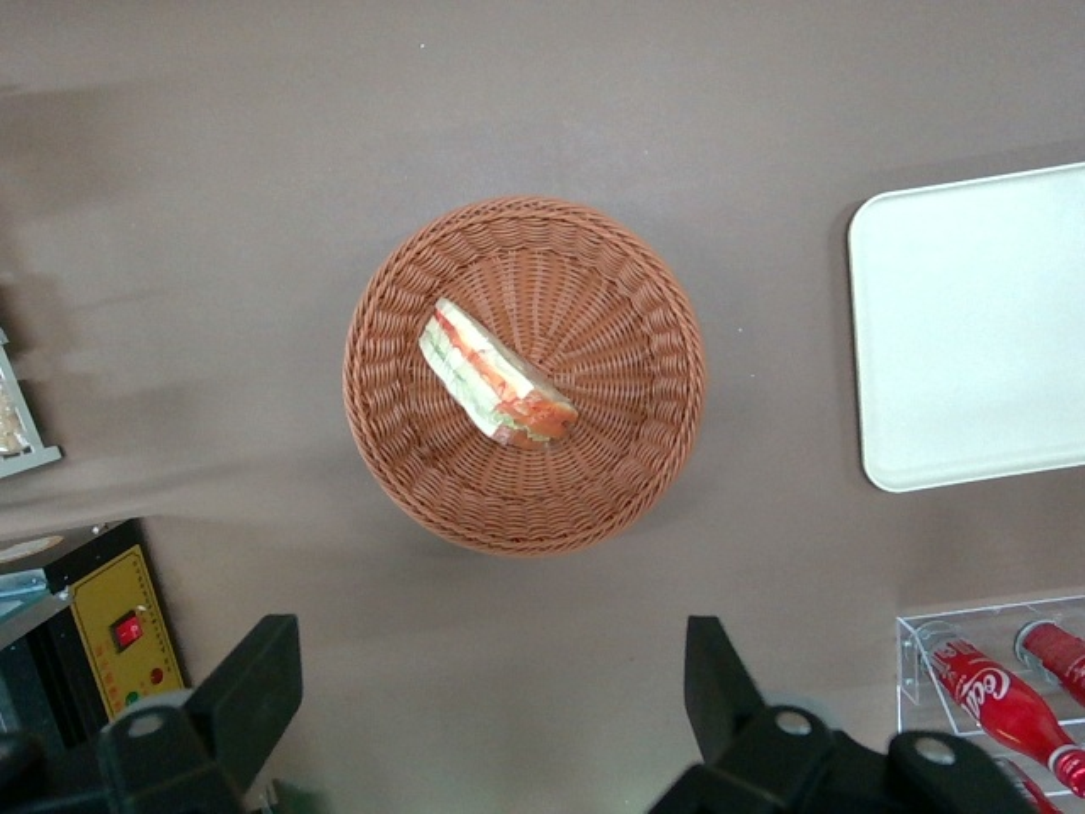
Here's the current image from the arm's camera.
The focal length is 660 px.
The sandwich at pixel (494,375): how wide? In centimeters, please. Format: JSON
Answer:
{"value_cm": 5.7}
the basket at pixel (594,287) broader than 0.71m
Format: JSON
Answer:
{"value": false}
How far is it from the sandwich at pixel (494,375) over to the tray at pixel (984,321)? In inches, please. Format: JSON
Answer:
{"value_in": 17.3}
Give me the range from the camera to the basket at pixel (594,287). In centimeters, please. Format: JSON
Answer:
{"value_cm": 56.3}
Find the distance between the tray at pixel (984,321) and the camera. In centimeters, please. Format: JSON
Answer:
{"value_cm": 57.8}
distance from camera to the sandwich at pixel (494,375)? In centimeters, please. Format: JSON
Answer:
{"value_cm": 48.1}
